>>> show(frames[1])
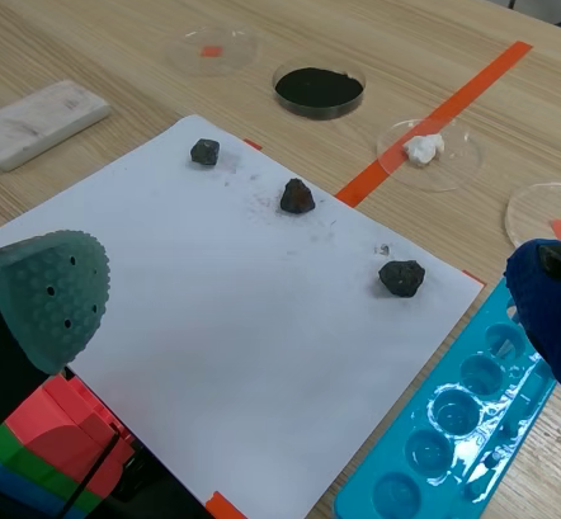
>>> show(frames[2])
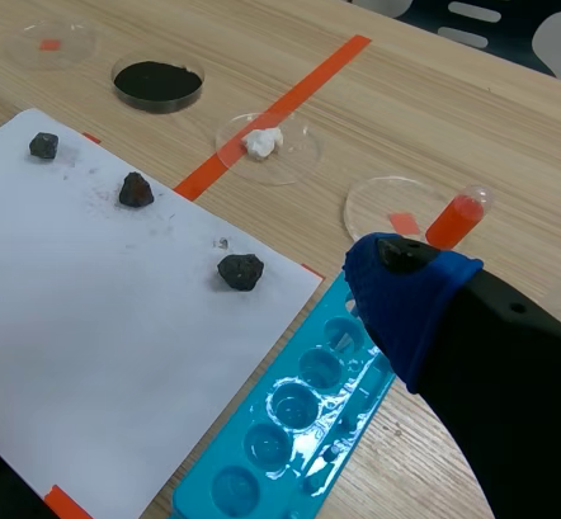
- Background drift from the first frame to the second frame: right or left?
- Left.
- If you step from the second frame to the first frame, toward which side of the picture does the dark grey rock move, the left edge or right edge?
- Right edge.
